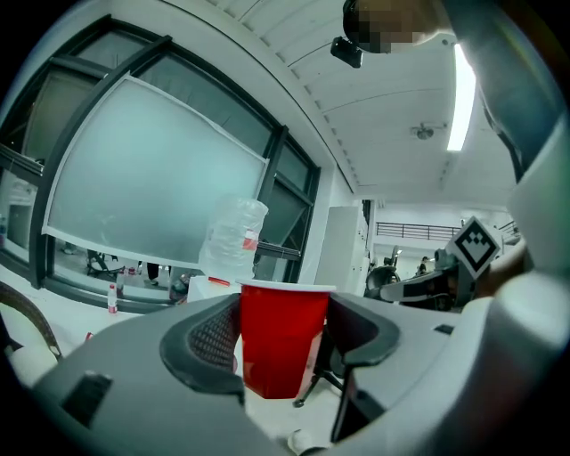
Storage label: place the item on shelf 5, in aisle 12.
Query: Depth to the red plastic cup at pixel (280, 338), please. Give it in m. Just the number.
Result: 0.09
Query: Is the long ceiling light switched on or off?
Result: Switched on
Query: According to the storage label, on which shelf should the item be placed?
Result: The item should be placed on shelf 5.
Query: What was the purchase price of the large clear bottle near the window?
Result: It cannot be determined from the photo
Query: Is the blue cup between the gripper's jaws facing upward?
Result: The cup between the gripper's jaws is red rather than blue, and its rim faces upward.
